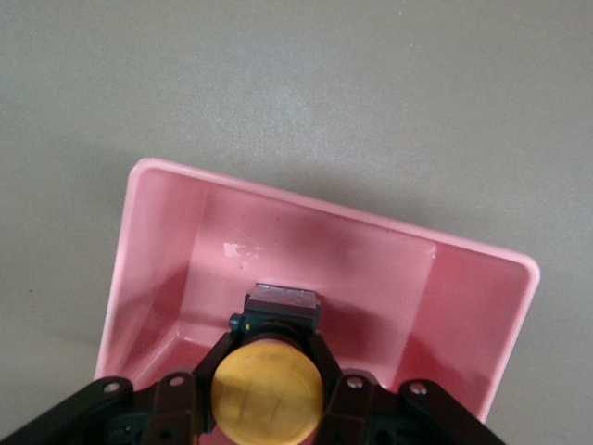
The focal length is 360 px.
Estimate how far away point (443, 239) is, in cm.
12.3
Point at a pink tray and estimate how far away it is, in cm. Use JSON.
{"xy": [424, 303], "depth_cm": 19.1}
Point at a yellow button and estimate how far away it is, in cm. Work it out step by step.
Location: (266, 400)
Edges: (211, 392), (322, 392)
Apparent size = 322 - 211 = 111 px
Physical size ≈ 3.7 cm
Depth = focal length · physical size / apparent size = 360 · 3.7 / 111 = 12.0 cm
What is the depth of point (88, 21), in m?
0.177
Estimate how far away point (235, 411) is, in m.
0.117
